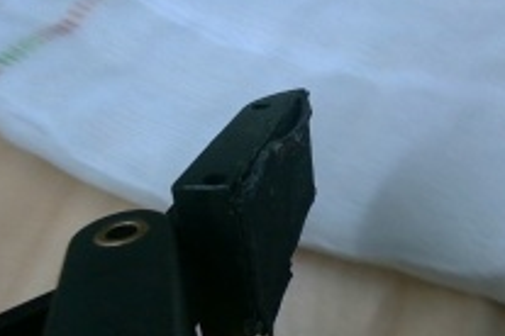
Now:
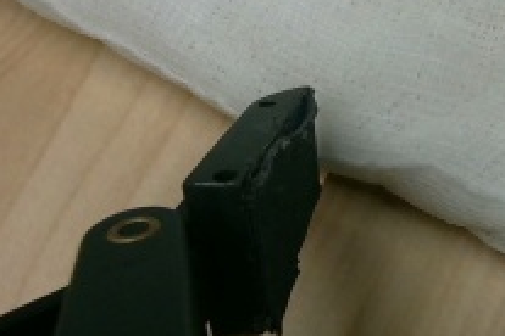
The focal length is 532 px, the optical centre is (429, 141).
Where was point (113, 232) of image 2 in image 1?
on the gripper
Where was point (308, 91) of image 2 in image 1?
on the gripper
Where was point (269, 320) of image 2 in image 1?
on the gripper
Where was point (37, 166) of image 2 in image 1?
out of view
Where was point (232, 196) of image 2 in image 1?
on the gripper
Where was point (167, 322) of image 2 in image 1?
on the gripper
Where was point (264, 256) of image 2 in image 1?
on the gripper
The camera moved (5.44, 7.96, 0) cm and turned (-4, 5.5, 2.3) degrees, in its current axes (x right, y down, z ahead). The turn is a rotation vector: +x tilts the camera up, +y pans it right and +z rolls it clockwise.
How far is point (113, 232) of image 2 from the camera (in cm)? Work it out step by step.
In image 1: it moves with the camera, so can't triangulate
Depth ~ 6.5 cm
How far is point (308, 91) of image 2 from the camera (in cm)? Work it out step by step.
In image 1: it moves with the camera, so can't triangulate
Depth ~ 9.4 cm
